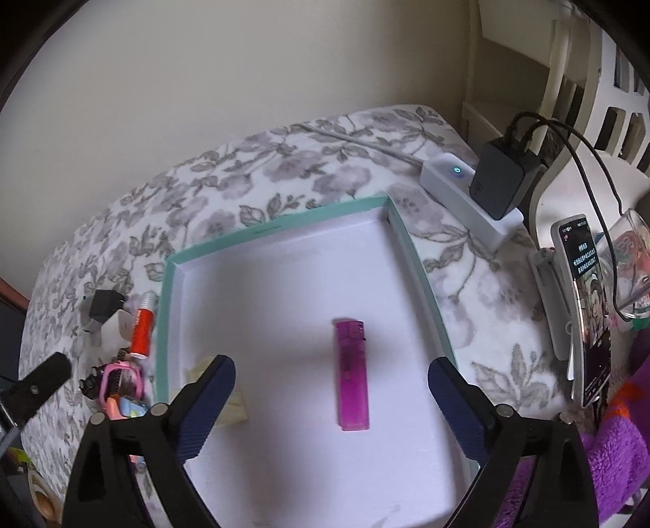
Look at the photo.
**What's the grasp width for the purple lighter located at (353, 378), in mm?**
19 millimetres wide.

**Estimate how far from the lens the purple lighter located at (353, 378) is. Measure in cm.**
17 centimetres from the camera.

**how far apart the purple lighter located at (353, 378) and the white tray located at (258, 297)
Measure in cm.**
11 centimetres or so.

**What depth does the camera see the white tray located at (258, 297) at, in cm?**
It's about 22 centimetres away.

